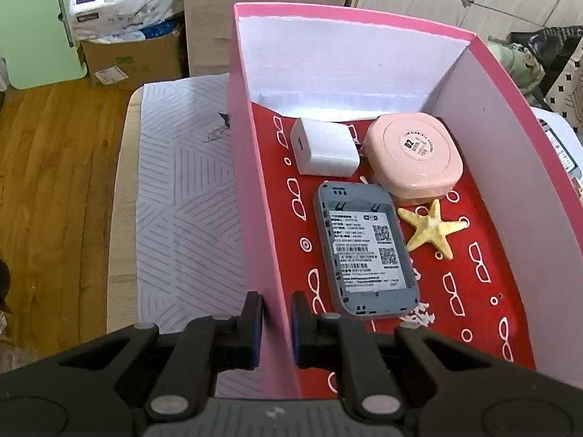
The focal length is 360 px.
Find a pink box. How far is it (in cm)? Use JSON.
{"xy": [325, 63], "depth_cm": 26.9}
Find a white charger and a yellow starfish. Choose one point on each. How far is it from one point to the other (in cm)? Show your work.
White charger: pixel (325, 148), depth ≈ 25.7 cm
Yellow starfish: pixel (433, 230), depth ≈ 24.9 cm
Offset across the image ≈ 10.0 cm
Depth offset = 25.7 - 24.9 = 0.8 cm
Distance = sqrt(offset across the image^2 + depth offset^2) = sqrt(10.0^2 + 0.8^2) = 10.0 cm
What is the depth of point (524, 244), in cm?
22.6
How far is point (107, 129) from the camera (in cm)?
116.5
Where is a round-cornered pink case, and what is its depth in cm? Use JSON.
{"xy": [411, 152], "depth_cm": 26.2}
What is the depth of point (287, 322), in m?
0.114
